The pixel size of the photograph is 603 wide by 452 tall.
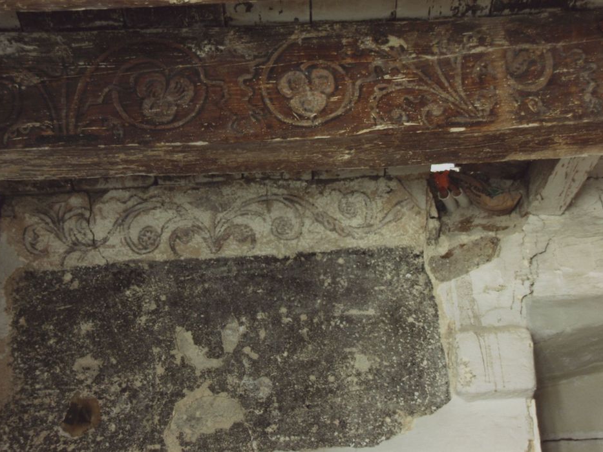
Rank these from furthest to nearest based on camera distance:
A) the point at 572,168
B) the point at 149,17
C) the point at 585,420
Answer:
the point at 585,420 > the point at 572,168 > the point at 149,17

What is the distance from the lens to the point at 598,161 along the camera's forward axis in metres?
2.08

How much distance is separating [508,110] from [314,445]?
1.25 meters

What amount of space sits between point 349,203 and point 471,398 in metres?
0.81

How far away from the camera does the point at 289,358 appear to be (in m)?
2.07

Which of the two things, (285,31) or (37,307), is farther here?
(37,307)

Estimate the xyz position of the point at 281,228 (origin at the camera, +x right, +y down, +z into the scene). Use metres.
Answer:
(-0.07, 0.01, 2.19)

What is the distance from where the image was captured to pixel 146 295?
2.14 meters

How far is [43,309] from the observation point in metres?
2.12

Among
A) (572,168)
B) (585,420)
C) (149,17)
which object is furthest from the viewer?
(585,420)

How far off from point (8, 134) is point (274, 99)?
2.18 ft

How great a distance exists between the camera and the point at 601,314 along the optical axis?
2.08m

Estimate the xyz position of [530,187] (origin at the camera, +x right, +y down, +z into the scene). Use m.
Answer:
(0.82, -0.14, 2.07)

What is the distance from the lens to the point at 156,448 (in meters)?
1.97

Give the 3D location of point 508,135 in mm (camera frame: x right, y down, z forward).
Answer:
(532, -233, 1487)

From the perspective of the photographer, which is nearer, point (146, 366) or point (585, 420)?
point (146, 366)

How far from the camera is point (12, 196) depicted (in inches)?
84.8

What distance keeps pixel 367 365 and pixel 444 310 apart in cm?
34

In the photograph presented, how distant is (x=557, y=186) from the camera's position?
1960 millimetres

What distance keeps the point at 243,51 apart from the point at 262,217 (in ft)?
2.66

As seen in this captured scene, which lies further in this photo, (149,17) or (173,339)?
(173,339)

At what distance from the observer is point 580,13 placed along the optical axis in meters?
1.46

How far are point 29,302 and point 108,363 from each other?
37 cm
